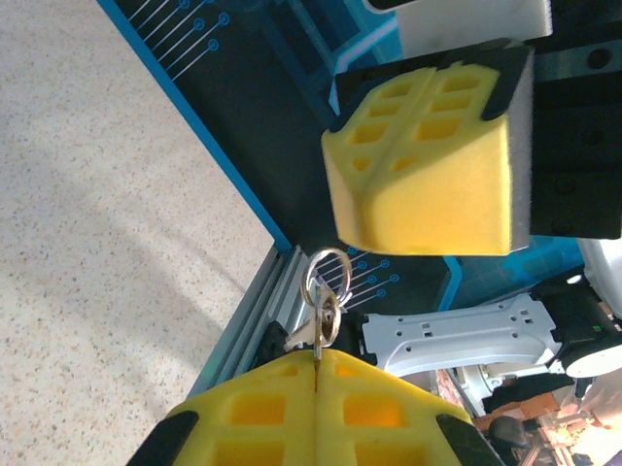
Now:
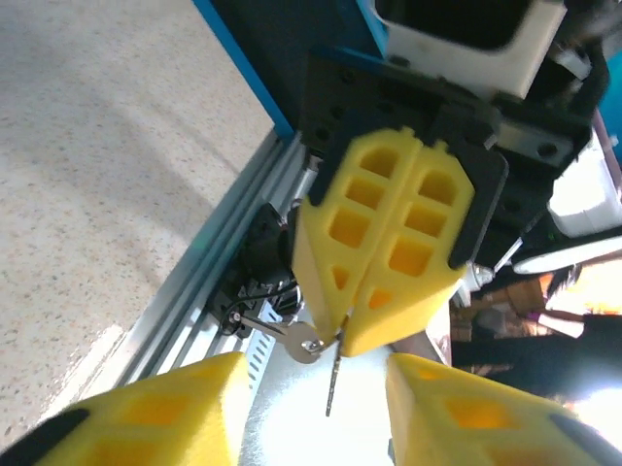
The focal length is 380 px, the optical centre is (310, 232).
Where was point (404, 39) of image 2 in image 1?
moved
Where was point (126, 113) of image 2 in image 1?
[138, 239]
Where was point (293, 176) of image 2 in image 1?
[295, 290]
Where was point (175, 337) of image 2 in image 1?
out of view
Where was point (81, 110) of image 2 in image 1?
[95, 239]
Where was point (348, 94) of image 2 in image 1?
moved
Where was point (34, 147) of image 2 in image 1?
[47, 279]
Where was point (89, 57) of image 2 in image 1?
[106, 190]
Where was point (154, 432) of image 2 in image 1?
on the gripper
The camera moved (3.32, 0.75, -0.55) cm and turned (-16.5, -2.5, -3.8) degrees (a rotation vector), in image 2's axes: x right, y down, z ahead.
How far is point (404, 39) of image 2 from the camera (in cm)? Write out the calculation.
Match in image 1: it moved, so can't triangulate
Estimated depth ≈ 12.6 cm
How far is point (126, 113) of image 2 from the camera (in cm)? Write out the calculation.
Match in image 1: (138, 239)
Lens distortion: small
Corrected for the turn = (138, 239) rotated by (16.5, 2.5, 3.8) degrees = (155, 117)
Shift in x = 155 − 126 = 29 px
Pixels from centre = 155 − 310 = -155 px
Depth = (focal length × move right − pixels from centre × move ahead) ÷ shift = (380 × 3.32 − (-155) × (-0.55)) ÷ 29 = (1261.6 − 85.25) ÷ 29 = 1176.35 ÷ 29 = 40.6 cm
